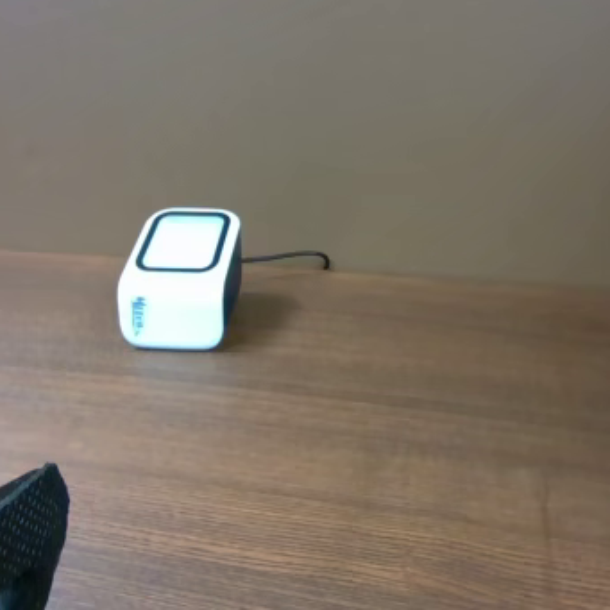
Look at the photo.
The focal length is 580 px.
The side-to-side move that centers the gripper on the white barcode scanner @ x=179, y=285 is 6in to the left.
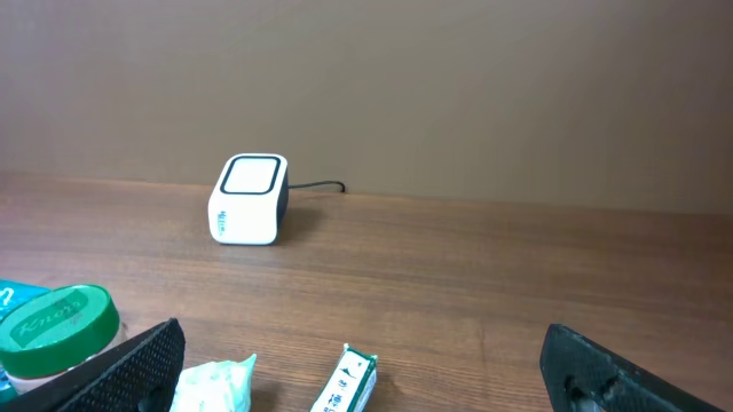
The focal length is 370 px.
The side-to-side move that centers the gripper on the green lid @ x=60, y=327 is 8in to the left.
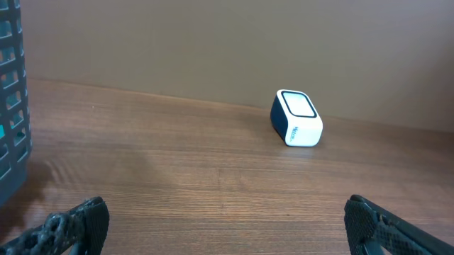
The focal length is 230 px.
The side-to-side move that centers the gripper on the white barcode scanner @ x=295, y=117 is 6in to the right.
